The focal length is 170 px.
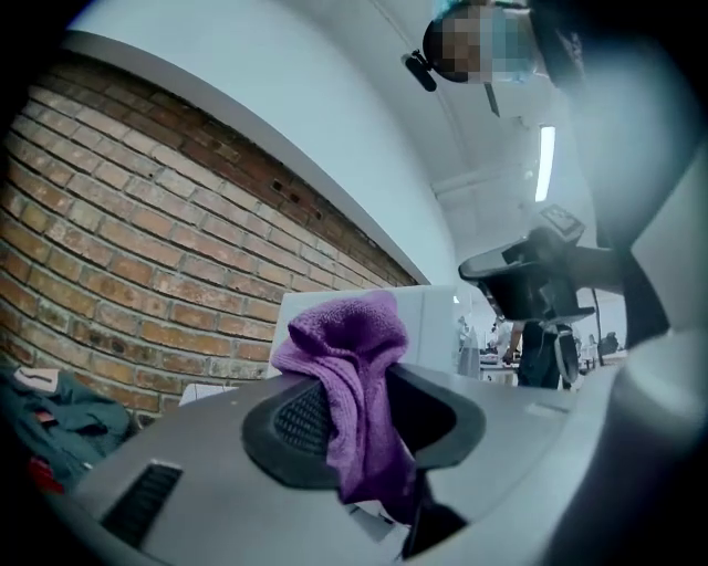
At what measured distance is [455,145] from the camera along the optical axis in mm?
1512

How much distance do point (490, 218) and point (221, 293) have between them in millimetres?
3567

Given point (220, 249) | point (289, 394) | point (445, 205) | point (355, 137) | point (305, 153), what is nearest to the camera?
point (289, 394)

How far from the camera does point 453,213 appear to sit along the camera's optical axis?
252.6 centimetres

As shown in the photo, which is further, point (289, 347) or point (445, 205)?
point (445, 205)

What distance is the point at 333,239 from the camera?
27.76 inches

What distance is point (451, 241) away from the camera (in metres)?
2.732

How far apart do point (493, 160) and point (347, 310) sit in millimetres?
2792

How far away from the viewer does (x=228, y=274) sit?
38.4cm

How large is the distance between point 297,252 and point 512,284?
1.898ft

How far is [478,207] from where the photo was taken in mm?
2252

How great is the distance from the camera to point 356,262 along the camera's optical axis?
814 millimetres

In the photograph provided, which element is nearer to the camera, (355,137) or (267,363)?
(267,363)

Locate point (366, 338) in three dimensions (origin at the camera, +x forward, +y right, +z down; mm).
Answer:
(97, 6, 35)

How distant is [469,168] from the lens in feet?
5.691

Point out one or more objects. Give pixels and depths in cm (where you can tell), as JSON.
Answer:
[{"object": "microwave", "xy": [426, 310]}, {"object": "purple cloth", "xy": [349, 365], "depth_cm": 9.3}]

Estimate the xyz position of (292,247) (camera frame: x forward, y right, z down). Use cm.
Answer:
(54.8, -21.9, -11.9)

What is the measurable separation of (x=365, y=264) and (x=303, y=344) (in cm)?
78.9
